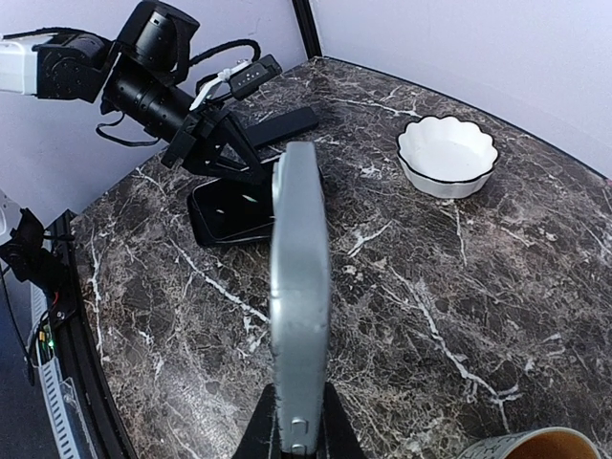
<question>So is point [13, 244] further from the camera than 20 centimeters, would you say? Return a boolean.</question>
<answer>true</answer>
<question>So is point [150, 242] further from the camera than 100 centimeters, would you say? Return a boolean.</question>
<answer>false</answer>
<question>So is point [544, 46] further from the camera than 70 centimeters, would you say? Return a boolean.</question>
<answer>false</answer>
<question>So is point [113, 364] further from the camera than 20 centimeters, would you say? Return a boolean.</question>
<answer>true</answer>
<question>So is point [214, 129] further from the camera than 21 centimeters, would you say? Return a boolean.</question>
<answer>true</answer>
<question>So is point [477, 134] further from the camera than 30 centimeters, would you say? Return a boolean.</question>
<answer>true</answer>
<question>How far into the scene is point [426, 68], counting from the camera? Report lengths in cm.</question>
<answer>That's 54.6 centimeters.</answer>
